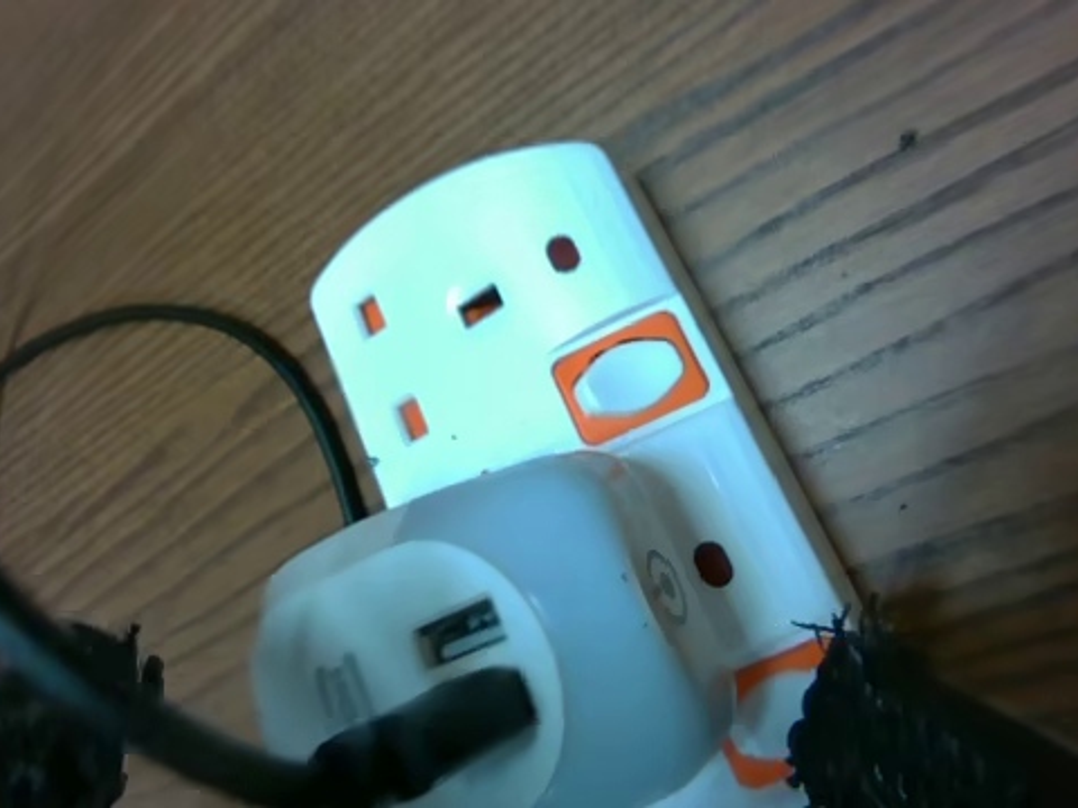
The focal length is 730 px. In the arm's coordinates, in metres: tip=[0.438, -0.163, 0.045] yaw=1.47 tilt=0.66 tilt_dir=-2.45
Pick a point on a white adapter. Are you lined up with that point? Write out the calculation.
White adapter: pixel (445, 593)
Spot straight below the gripper: (479, 668)
Gap right in the image ≈ -0.002 m
Gap up in the image ≈ 0.011 m
Image right, in the arm's axes = (cos(yaw), sin(yaw)) = (cos(1.47), sin(1.47)) = (0.101, 0.995)
Image up, in the arm's axes = (-sin(yaw), cos(yaw)) = (-0.995, 0.101)
Move = gap right · image right + gap up · image up = -0.002 · (0.101, 0.995) + 0.011 · (-0.995, 0.101) = (-0.011, -0.001) m
Goal = tip + move = (0.438, -0.163) + (-0.011, -0.001) = (0.427, -0.164) m
Distance to move = √((-0.011)² + (-0.001)²) = 0.011 m
Lined up (within 0.02 m)? 0.011 < 0.02, so yes
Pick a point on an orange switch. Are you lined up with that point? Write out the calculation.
Orange switch: pixel (769, 696)
Spot straight below the gripper: (479, 668)
Gap right in the image ≈ 0.031 m
Gap up in the image ≈ -0.007 m
Image right, in the arm's axes = (cos(yaw), sin(yaw)) = (cos(1.47), sin(1.47)) = (0.101, 0.995)
Image up, in the arm's axes = (-sin(yaw), cos(yaw)) = (-0.995, 0.101)
Move = gap right · image right + gap up · image up = 0.031 · (0.101, 0.995) + (-0.007) · (-0.995, 0.101) = (0.010, 0.030) m
Goal = tip + move = (0.438, -0.163) + (0.010, 0.030) = (0.448, -0.133) m
Distance to move = √(0.010² + 0.030²) = 0.032 m
Lined up (within 0.02 m)? 0.032 ≥ 0.02, so no
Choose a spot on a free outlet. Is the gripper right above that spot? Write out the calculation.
Free outlet: pixel (445, 337)
Spot straight below the gripper: (479, 668)
Gap right in the image ≈ -0.023 m
Gap up in the image ≈ 0.047 m
Image right, in the arm's axes = (cos(yaw), sin(yaw)) = (cos(1.47), sin(1.47)) = (0.101, 0.995)
Image up, in the arm's axes = (-sin(yaw), cos(yaw)) = (-0.995, 0.101)
Move = gap right · image right + gap up · image up = -0.023 · (0.101, 0.995) + 0.047 · (-0.995, 0.101) = (-0.049, -0.018) m
Goal = tip + move = (0.438, -0.163) + (-0.049, -0.018) = (0.389, -0.181) m
Distance to move = √((-0.049)² + (-0.018)²) = 0.052 m
Lined up (within 0.02 m)? 0.052 ≥ 0.02, so no
